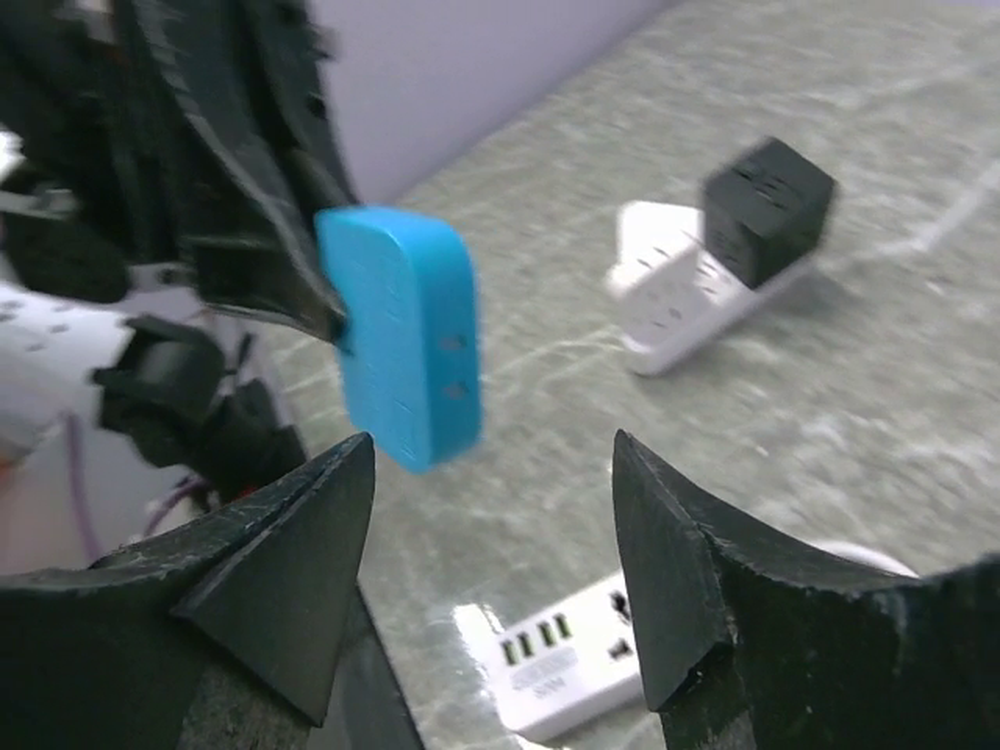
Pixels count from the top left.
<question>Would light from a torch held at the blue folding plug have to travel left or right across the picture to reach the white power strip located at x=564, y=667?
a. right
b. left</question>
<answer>a</answer>
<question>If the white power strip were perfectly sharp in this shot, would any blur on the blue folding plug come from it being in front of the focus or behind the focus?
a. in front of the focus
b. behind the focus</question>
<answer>a</answer>
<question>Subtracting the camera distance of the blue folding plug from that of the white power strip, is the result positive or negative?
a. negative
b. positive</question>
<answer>b</answer>
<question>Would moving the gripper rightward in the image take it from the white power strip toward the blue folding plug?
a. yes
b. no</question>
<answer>b</answer>
